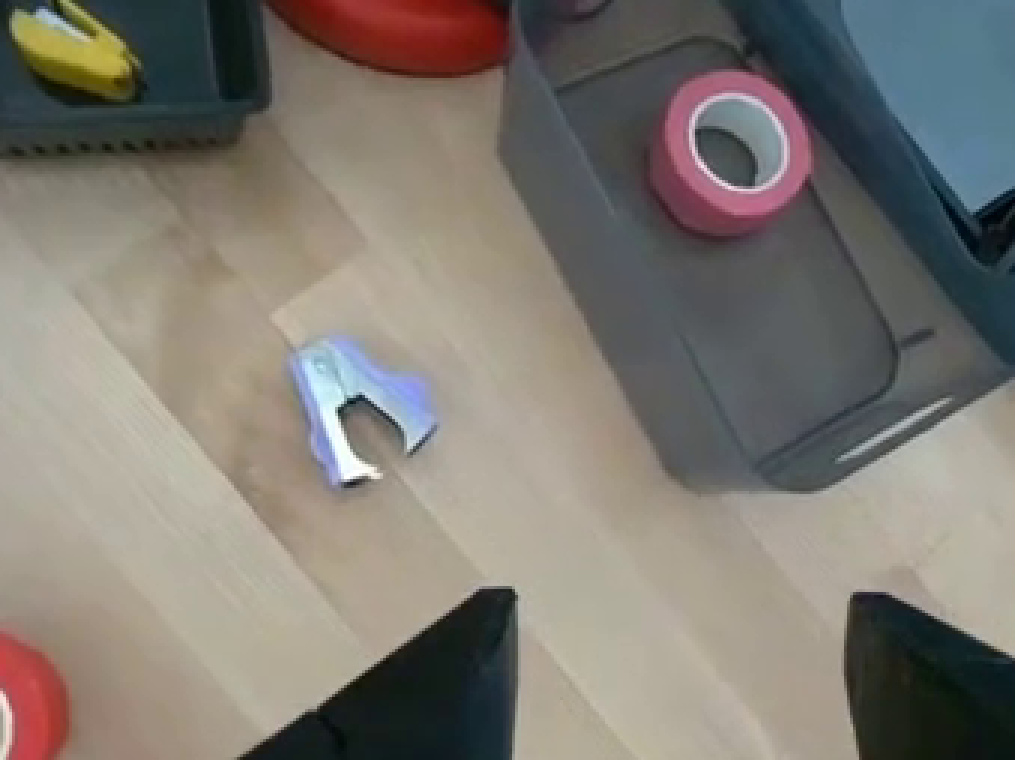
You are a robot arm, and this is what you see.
Question: Width of the pink tape roll seen at x=729, y=100 greater than 20 centimeters?
Answer: no

Question: how far away is the pink tape roll seen at x=729, y=100 from the camera in this shot
Use centimeters.
Answer: 39.1 centimeters

